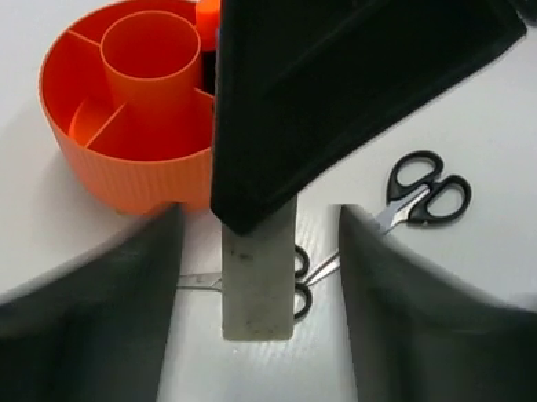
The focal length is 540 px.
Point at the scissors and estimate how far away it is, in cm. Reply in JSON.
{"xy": [408, 200], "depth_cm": 42.1}
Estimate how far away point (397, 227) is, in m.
0.41
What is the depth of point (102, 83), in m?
0.40
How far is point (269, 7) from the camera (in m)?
0.11
